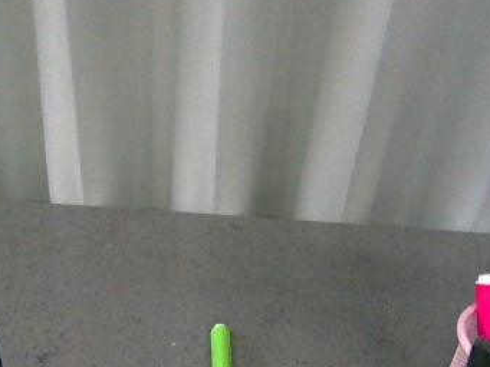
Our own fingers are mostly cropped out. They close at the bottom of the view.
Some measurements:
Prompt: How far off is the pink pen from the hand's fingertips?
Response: 265 mm

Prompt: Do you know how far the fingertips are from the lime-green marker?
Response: 360 mm

